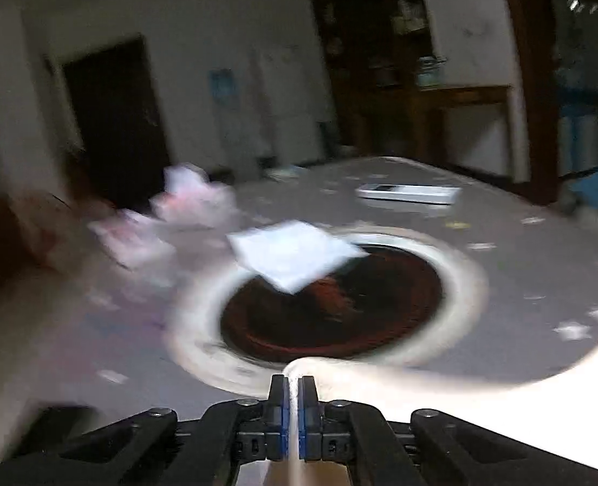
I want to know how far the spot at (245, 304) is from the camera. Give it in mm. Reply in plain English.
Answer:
The range from the camera to the spot at (245, 304) is 410 millimetres.
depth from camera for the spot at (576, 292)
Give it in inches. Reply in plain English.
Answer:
The depth of the spot at (576, 292) is 11.8 inches.
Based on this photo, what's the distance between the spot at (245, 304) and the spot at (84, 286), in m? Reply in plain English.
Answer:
The Euclidean distance from the spot at (245, 304) to the spot at (84, 286) measures 0.314 metres.
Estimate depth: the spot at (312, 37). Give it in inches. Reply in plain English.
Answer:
The distance from the camera to the spot at (312, 37) is 178.3 inches.
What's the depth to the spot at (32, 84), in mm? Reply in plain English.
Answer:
The depth of the spot at (32, 84) is 3106 millimetres.
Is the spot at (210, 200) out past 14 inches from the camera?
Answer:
yes
